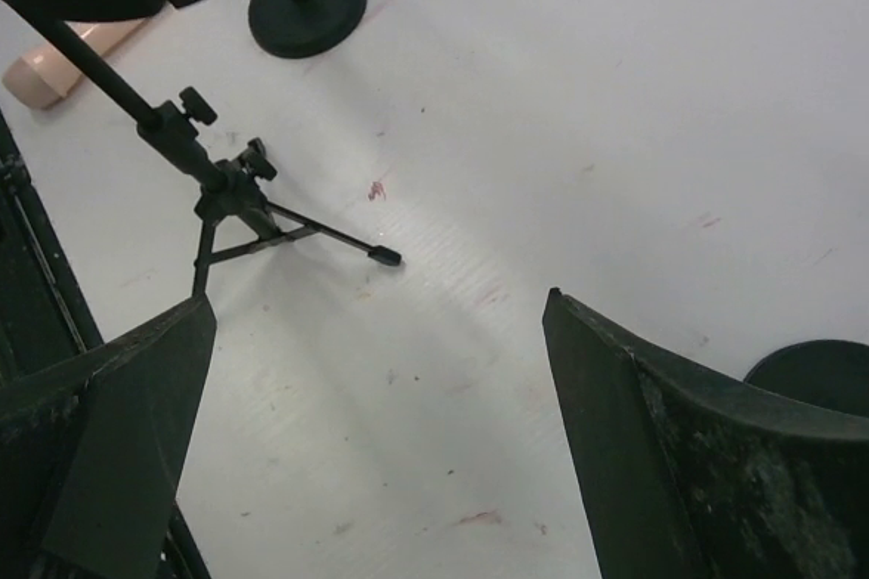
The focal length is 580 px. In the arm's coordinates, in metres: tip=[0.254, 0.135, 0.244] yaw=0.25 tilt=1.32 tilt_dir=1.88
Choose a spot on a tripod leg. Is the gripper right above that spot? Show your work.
Tripod leg: at (379, 253)
Where the gripper would land: (470, 422)
Offset right in the picture ≈ -0.055 m
Offset up in the picture ≈ 0.112 m
Picture right, in the arm's axes = (cos(yaw), sin(yaw)) = (cos(0.25), sin(0.25)) = (0.969, 0.247)
Picture up, in the arm's axes = (-sin(yaw), cos(yaw)) = (-0.247, 0.969)
Move = offset right × picture right + offset up × picture up = -0.055 × (0.969, 0.247) + 0.112 × (-0.247, 0.969) = (-0.081, 0.095) m
Target = tip + move = (0.254, 0.135) + (-0.081, 0.095) = (0.173, 0.230) m
Distance to move = √((-0.081)² + 0.095²) = 0.125 m
Lined up (within 0.02 m)? 0.125 ≥ 0.02, so no
